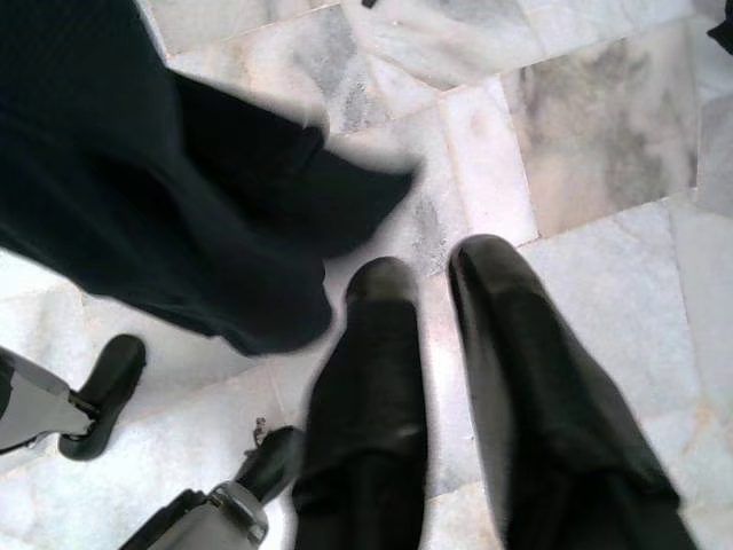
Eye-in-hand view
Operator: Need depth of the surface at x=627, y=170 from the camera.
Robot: 81.0 centimeters
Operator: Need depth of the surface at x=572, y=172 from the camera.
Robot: 80.8 centimeters
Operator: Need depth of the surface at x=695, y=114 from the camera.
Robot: 83.2 centimeters
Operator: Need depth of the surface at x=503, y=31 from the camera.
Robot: 86.8 centimeters
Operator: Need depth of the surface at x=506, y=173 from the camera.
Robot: 80.8 centimeters
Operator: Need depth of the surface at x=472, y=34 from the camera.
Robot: 86.6 centimeters
